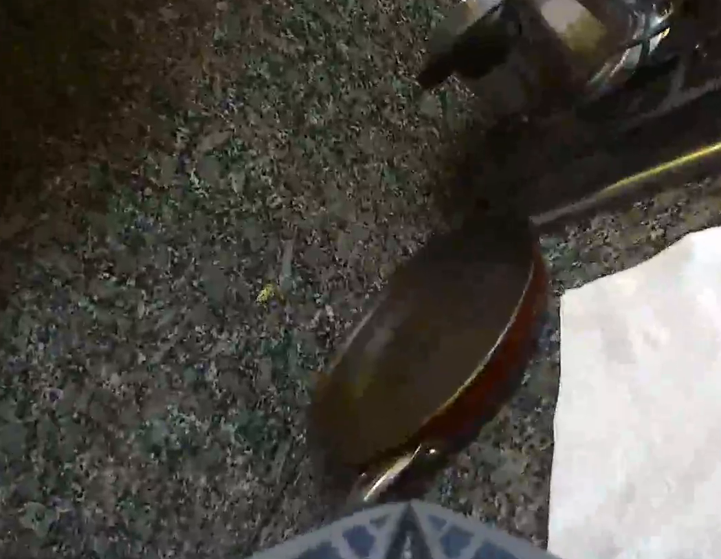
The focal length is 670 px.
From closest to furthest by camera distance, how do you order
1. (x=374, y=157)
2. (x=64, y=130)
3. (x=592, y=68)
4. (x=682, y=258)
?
(x=682, y=258)
(x=592, y=68)
(x=64, y=130)
(x=374, y=157)

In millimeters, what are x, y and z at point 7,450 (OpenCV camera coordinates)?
(-236, 112, 432)

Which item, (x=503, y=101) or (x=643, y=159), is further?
(x=503, y=101)

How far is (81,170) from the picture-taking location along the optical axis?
0.50 m

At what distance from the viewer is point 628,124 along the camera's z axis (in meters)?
0.42

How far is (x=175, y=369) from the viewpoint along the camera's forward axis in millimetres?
505

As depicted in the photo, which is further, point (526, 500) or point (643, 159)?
point (643, 159)

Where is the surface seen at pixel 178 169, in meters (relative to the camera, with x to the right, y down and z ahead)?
(-0.146, -0.089, 0.543)

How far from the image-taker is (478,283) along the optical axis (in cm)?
46.6

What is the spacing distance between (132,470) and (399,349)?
8.35 inches

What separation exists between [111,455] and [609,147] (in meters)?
0.40

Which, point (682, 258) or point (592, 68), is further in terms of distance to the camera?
point (592, 68)

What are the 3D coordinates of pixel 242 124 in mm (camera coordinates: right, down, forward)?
(-101, -134, 583)

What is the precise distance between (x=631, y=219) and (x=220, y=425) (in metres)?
0.33

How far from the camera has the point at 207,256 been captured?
1.770ft

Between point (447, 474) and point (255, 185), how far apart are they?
1.029ft

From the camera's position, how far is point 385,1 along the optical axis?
0.71 m

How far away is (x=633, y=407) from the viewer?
0.757 feet

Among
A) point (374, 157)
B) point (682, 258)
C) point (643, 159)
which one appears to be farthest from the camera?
point (374, 157)

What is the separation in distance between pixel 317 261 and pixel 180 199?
128 mm

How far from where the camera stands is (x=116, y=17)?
21.40 inches

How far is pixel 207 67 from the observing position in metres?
0.58

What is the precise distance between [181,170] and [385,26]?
0.29m
